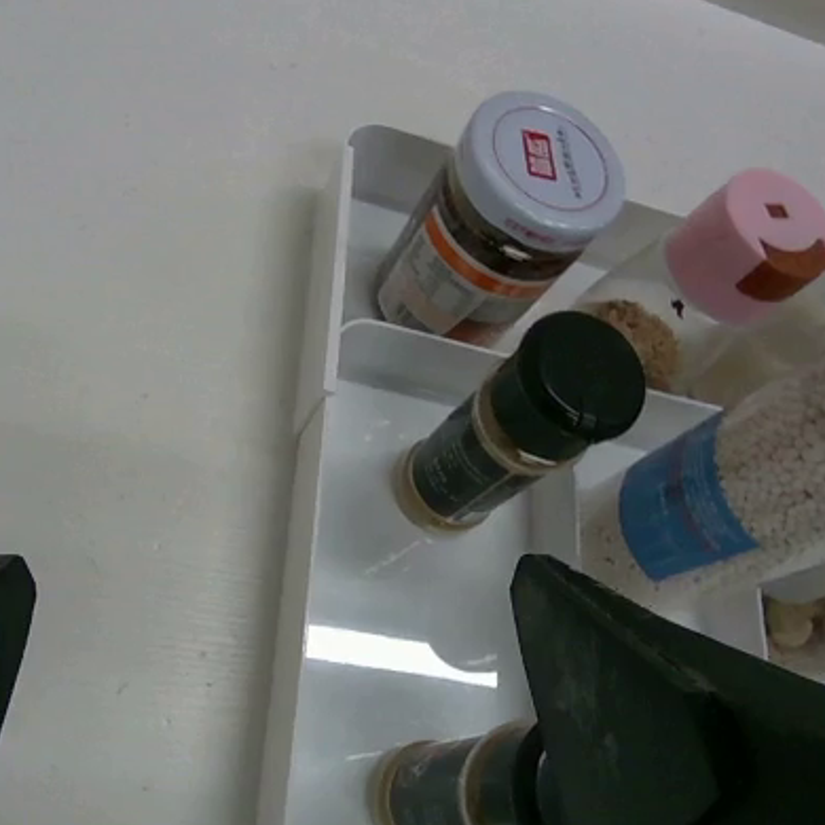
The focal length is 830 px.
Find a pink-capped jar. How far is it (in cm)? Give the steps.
Location: (760, 237)
Opposite edges: (675, 228), (754, 322)
Apparent span = sqrt((754 - 675)^2 + (322 - 228)^2) = 123 px
Physical span ≈ 4.5 cm
Distance from the camera = focal length * physical span / apparent span = 830 * 4.5 / 123 = 30.4 cm
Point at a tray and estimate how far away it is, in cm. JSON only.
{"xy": [398, 646], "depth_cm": 30.5}
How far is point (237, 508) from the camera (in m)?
0.311
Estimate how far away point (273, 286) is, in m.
0.352
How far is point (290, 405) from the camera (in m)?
0.334
